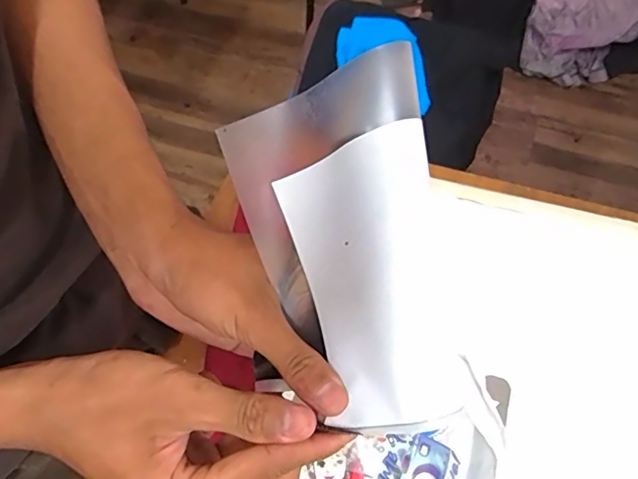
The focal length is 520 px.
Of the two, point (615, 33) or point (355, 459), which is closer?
point (355, 459)

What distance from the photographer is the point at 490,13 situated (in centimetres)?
190.4

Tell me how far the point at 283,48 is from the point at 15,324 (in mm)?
1731

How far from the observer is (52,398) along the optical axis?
0.758ft

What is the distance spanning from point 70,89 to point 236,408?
0.199 m

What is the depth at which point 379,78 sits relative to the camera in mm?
250

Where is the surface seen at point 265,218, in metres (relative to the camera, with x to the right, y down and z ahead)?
(-0.028, -0.011, 0.269)

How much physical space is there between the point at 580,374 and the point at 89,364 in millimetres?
441

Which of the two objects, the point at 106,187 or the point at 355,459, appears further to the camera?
the point at 355,459

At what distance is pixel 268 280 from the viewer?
0.900ft

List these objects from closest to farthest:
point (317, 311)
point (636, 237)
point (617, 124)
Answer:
point (317, 311) → point (636, 237) → point (617, 124)

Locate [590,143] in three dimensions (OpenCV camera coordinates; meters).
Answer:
(0.884, -0.314, 1.701)

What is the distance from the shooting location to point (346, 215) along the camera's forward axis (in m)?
0.251

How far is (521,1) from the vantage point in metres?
1.825

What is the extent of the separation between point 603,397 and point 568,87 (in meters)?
1.574

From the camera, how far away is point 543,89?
179.5 centimetres

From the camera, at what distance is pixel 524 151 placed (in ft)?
5.712

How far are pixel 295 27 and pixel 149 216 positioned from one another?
1.844 m

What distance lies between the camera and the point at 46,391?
23.3 centimetres

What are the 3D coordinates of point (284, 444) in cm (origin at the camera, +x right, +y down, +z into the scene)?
(-1.6, 9.4, 24.0)

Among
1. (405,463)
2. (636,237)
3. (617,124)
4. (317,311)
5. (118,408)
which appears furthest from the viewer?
(617,124)

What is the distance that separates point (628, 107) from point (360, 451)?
186.6 centimetres
